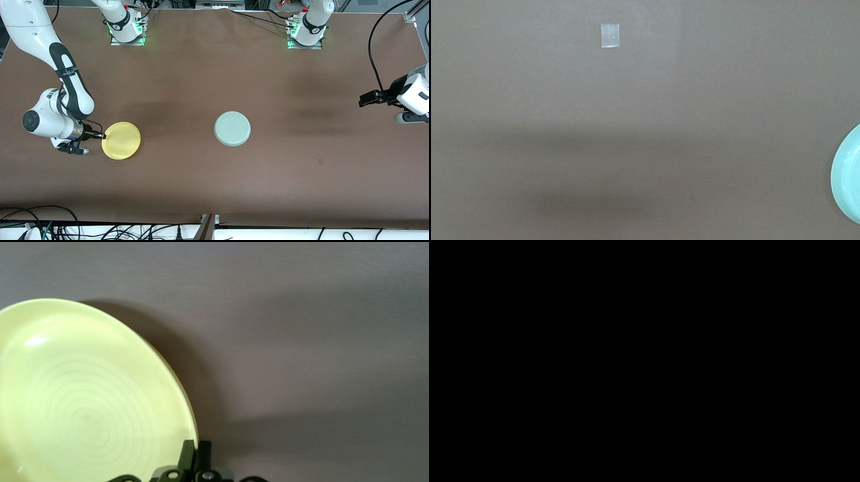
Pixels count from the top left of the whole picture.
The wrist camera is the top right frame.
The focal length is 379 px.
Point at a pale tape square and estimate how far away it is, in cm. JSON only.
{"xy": [611, 35], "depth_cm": 50.1}
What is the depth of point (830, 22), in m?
0.49
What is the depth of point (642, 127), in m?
0.53
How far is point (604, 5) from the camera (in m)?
0.49
